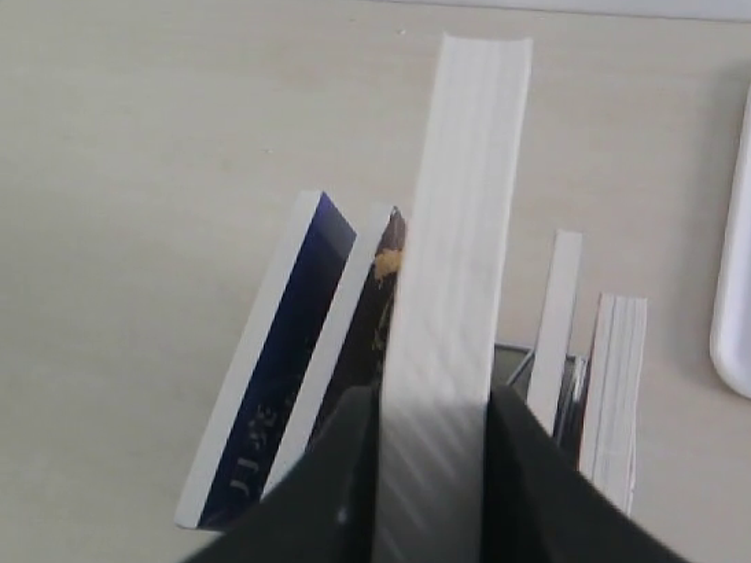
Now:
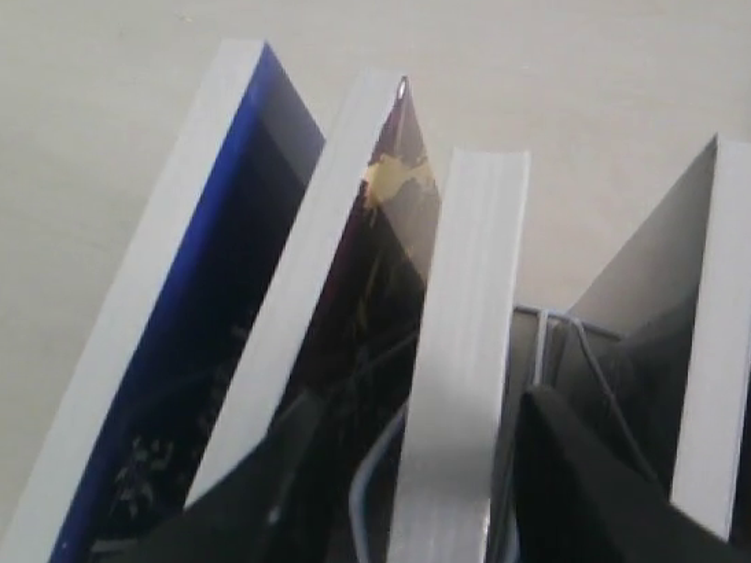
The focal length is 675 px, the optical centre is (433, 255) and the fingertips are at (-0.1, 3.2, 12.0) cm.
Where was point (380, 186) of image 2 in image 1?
[384, 266]
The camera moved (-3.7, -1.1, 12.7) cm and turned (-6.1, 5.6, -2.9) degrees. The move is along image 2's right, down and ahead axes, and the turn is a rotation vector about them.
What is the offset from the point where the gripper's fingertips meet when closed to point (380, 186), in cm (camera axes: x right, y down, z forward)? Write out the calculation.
Same point in image 1: (384, 266)
Lens distortion: small
Without the rotation = (384, 266) rotated by (6.1, -5.6, 2.9) degrees = (318, 189)
Shift in x = 318 - 380 = -62 px
Pixels from centre = 318 - 433 = -115 px
Depth = (focal length * move right - pixels from centre * move ahead) / shift = (675 * (-3.7) - (-115) * 12.7) / (-62) = (-2497.5 - (-1460.5)) / (-62) = -1037 / (-62) = 16.7 cm
Right of the camera = (x - centre x) * depth / focal length = (380 - 433) * 16.7 / 675 = -1.3 cm
Down from the camera = (y - centre y) * depth / focal length = (186 - 255) * 16.7 / 675 = -1.7 cm
Offset = (right, down, depth) - fingertips = (-1.3, -1.7, 16.7) - (-0.1, 3.2, 12.0) = (-1.2, -4.9, 4.7) cm
Between the fingers? no
